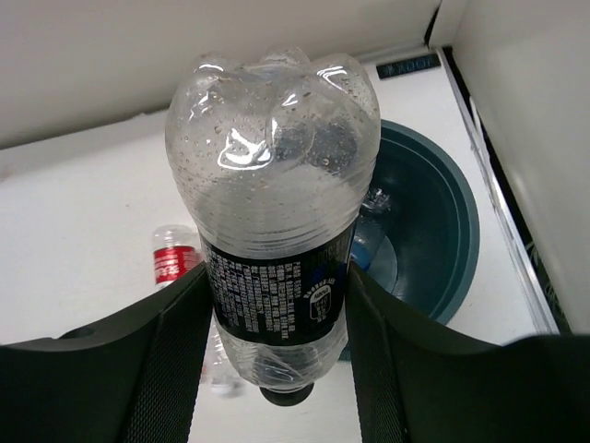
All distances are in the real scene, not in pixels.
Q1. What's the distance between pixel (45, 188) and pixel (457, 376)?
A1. 77.6 centimetres

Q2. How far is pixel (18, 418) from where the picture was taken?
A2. 4.9 centimetres

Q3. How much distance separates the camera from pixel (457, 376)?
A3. 4.8 centimetres

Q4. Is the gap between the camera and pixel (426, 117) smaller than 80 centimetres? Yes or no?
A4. Yes

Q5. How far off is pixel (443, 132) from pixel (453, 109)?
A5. 4.6 centimetres

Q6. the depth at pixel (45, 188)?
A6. 65.2 centimetres

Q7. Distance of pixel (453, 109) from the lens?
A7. 60.5 centimetres

